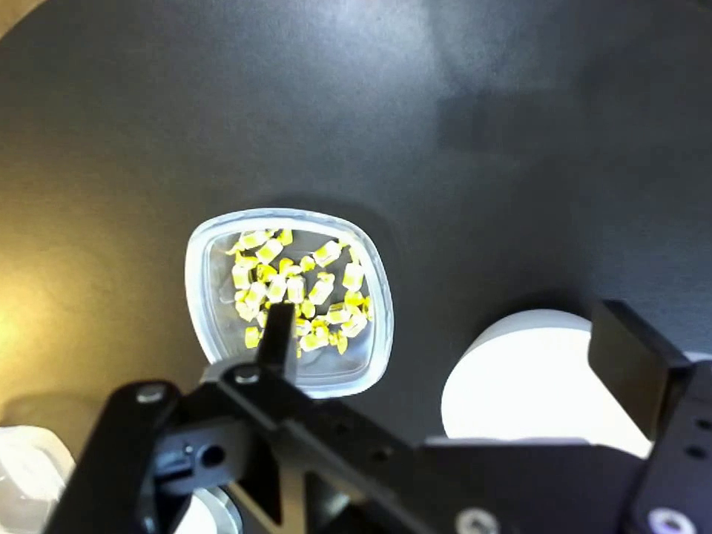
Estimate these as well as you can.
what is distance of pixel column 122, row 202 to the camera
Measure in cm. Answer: Its depth is about 50.6cm.
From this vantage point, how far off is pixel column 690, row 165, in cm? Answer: Close to 39.7cm.
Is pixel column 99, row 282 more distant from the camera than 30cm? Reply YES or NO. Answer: YES.
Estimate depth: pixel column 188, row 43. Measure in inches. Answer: Close to 17.1in.
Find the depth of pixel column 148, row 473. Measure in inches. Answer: Somewhere near 3.4in.
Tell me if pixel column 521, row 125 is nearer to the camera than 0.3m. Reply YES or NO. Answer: NO.
